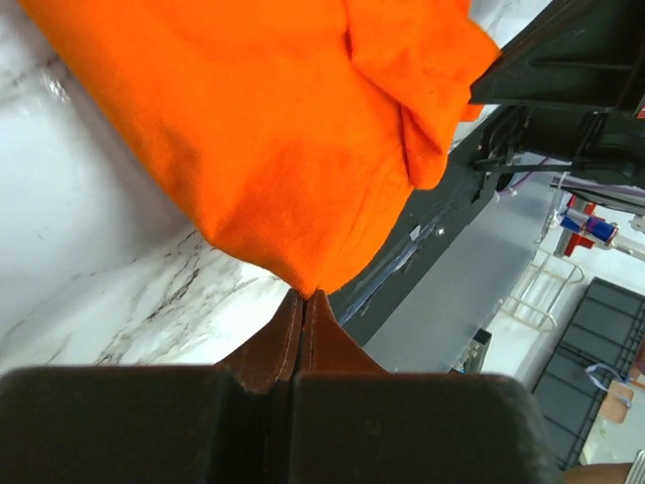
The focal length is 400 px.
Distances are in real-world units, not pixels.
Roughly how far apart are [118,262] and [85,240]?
0.016 m

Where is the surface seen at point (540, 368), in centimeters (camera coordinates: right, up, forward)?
(127.9, -72.2, 232.0)

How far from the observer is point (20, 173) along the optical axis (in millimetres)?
114

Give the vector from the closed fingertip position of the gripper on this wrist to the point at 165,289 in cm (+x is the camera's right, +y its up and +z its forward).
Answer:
(-6.3, 0.0, 2.2)

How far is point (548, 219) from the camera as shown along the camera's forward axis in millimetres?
913

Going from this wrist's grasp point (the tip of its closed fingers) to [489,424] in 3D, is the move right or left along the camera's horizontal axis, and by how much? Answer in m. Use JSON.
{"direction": "right", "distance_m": 0.019}

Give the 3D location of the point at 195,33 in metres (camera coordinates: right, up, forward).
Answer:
(-0.043, 0.071, 0.131)

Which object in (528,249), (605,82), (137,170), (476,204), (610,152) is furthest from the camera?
(528,249)

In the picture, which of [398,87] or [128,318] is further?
[398,87]

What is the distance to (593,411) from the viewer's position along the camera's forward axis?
2.119 m

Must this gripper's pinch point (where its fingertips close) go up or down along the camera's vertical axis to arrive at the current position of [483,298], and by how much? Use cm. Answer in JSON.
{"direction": "down", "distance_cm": 7.5}

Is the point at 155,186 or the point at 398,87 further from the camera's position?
the point at 398,87

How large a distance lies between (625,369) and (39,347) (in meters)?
2.845

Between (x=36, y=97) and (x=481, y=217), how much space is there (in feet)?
1.520

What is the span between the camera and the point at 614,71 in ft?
0.697

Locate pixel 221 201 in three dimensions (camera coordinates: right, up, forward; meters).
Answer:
(-0.040, 0.017, 0.151)

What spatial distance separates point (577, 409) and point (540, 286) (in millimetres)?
776

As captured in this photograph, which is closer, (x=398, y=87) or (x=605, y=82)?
(x=398, y=87)

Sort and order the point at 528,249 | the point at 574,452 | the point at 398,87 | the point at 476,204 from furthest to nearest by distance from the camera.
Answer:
the point at 574,452 → the point at 528,249 → the point at 476,204 → the point at 398,87

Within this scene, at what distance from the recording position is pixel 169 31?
12.4 centimetres

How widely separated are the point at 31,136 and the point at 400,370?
46.0cm

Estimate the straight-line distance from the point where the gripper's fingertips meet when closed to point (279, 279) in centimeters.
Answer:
8.5

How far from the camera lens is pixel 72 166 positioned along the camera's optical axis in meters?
0.124

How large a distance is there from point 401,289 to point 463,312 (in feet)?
0.942

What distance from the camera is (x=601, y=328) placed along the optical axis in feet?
7.805

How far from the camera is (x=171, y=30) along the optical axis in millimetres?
125

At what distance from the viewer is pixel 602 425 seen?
208.3 centimetres
